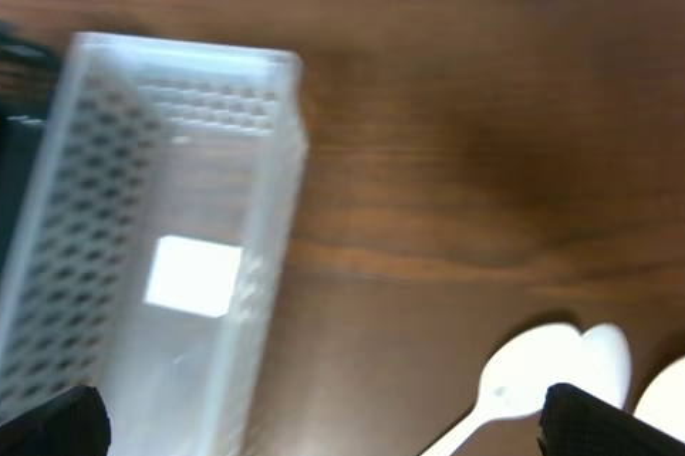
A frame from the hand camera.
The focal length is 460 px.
[request] Horizontally, is the gripper to the left or right of the white basket @ <131, 314> in the frame?
[reply] Right
[request] Relative to the white plastic spoon @ <681, 406>, where is the white basket @ <131, 314> along the camera's left/right, up/down and forward/back axes?
[reply] 32.0cm to the left, 4.2cm up and 6.2cm forward
